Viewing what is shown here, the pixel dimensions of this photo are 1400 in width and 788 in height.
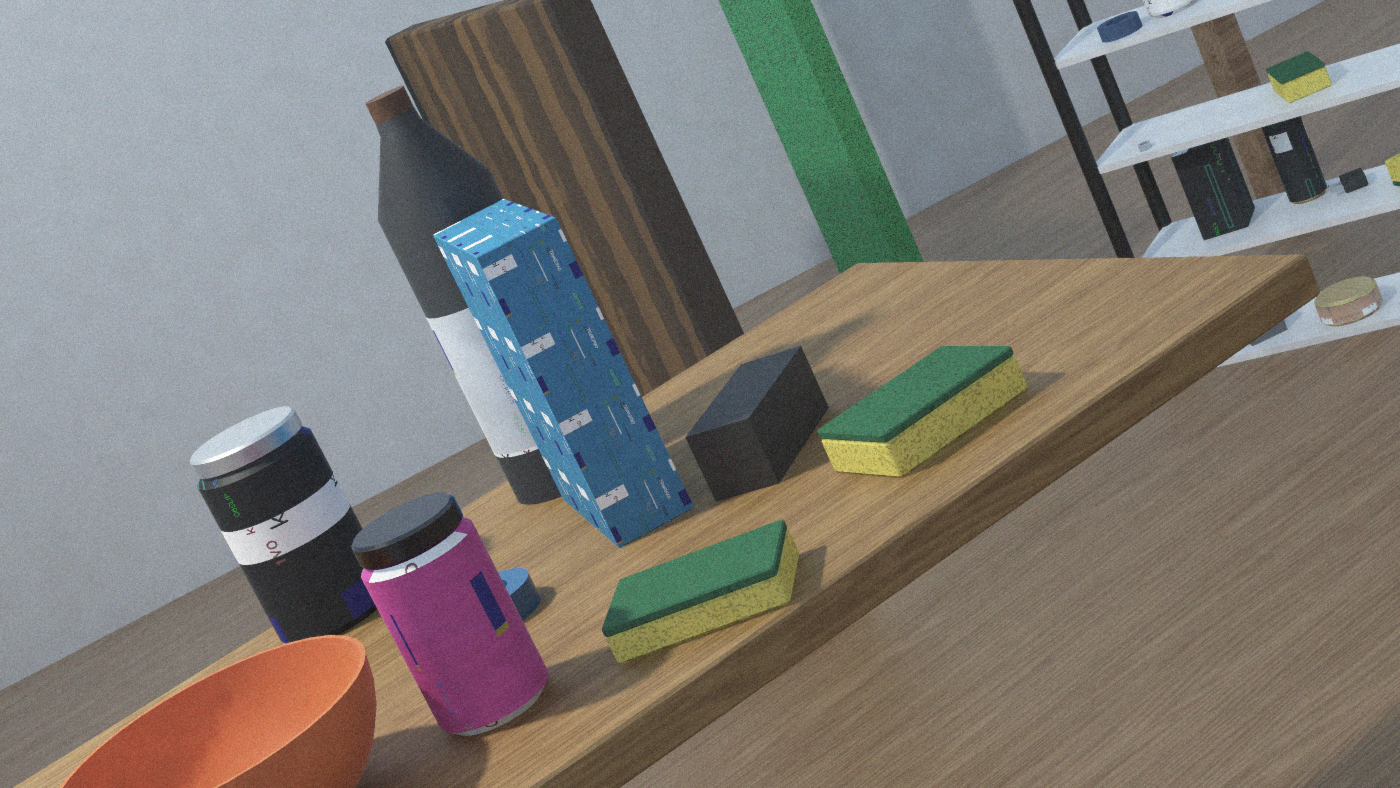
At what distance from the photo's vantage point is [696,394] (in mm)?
1766

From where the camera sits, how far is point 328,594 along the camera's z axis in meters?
1.588

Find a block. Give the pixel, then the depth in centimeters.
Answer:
(757,424), 148.9 centimeters

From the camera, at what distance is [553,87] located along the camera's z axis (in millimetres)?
2827

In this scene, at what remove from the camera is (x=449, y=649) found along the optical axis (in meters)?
1.295

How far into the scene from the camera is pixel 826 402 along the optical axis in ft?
5.226

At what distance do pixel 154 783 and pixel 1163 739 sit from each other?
1.230 meters

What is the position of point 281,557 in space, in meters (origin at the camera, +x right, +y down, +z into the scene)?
(-0.286, 0.112, 1.577)

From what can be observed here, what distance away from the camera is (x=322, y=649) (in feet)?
4.438

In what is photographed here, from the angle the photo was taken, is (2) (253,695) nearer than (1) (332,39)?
Yes

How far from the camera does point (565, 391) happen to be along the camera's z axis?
4.867ft

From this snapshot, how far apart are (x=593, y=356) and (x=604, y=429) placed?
0.049 meters

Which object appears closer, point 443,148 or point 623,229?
point 443,148

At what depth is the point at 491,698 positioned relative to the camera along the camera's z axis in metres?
1.305

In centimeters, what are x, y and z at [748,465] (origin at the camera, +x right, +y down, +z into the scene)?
(3.1, 4.6, 149.4)

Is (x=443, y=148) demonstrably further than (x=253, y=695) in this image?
Yes

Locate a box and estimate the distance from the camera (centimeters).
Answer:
(564, 369), 148.1 centimeters

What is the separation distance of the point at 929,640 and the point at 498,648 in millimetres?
1504

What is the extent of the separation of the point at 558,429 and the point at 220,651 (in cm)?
259.9
